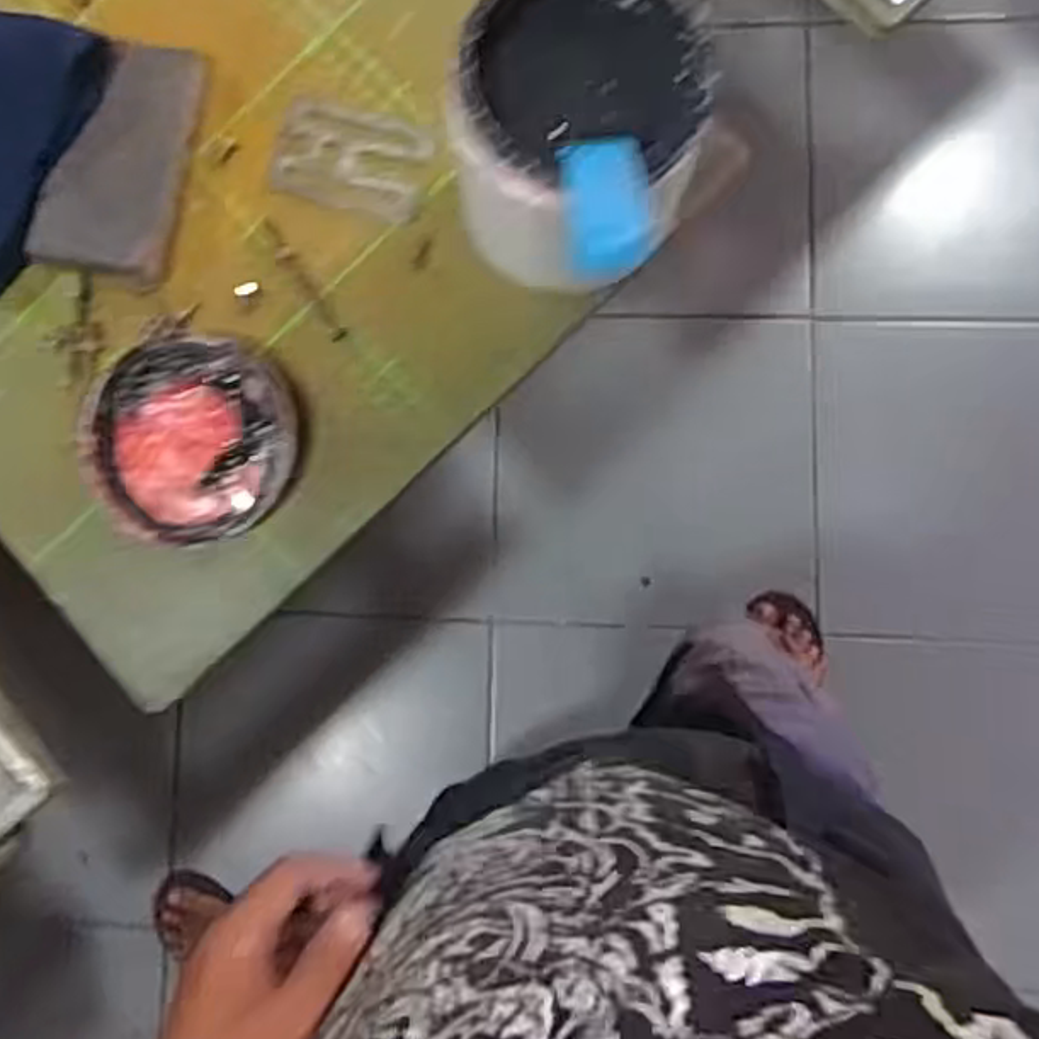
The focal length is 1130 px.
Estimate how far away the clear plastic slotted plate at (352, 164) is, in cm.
57.6
